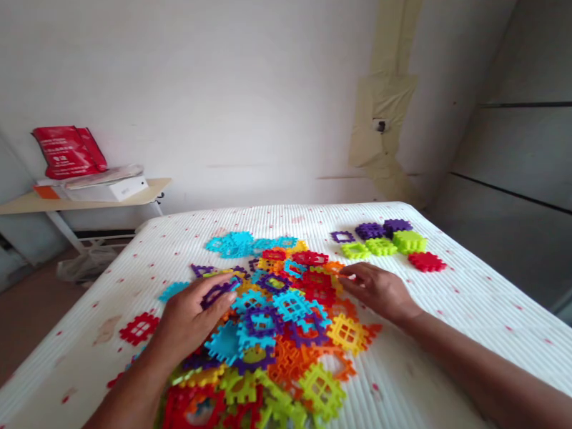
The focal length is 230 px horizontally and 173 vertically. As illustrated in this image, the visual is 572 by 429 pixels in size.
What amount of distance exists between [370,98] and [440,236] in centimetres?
95.4

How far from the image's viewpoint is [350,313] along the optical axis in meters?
0.407

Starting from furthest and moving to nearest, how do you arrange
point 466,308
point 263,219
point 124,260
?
point 263,219
point 124,260
point 466,308

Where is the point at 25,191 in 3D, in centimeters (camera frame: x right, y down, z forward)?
(-163.5, -18.8, 128.4)

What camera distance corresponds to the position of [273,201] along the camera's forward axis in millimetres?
1467

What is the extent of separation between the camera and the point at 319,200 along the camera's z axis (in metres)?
1.447

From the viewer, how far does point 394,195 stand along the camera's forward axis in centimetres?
141.8

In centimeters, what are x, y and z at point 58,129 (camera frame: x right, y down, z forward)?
(-112.9, -55.5, 97.9)

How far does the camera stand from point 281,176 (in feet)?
4.496

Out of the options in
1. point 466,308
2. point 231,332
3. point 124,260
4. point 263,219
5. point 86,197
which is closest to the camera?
point 231,332

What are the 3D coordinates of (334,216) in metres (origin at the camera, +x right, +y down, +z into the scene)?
(0.145, 0.005, 0.697)

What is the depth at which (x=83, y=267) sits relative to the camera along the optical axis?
1.235 meters

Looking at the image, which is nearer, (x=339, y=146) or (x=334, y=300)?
(x=334, y=300)

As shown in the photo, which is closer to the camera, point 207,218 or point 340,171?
point 207,218

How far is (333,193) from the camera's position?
1434 millimetres

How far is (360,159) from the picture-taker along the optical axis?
4.232 feet

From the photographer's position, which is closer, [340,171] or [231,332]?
[231,332]

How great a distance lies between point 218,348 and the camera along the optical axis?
0.315m

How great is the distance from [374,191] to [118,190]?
1.435m

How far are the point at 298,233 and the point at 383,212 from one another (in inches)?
11.31

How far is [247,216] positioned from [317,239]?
0.799 ft

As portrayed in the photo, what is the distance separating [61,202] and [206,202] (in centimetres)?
76.1

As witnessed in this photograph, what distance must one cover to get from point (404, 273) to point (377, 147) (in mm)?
1025
